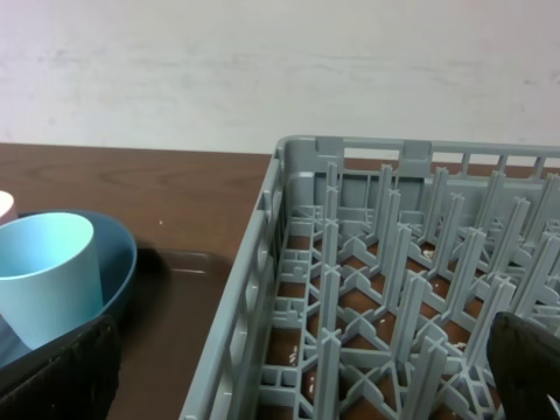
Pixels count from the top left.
Should the TCP slide left or right to align with the brown tray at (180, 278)?
Answer:
left
What is the remaining forward travel for the fingers to reach the brown tray (millimeters)?
Answer:
roughly 227 millimetres
Give the straight-line distance between the light blue cup and the tool tip. I need it in millimeters.
Answer:
roughly 271 millimetres
